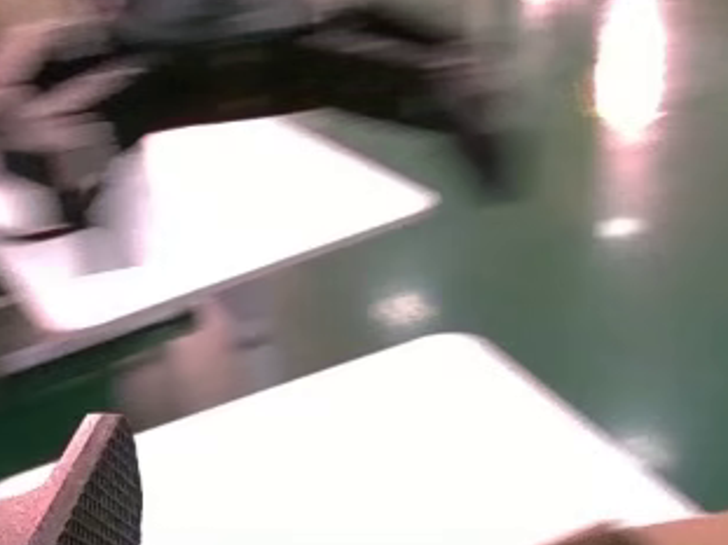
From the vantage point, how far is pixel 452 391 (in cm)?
106.9

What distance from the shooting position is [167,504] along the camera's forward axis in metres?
0.941

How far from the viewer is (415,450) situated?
3.237 ft

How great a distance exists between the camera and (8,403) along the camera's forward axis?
2.193 metres

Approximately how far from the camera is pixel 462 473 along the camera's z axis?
0.948m
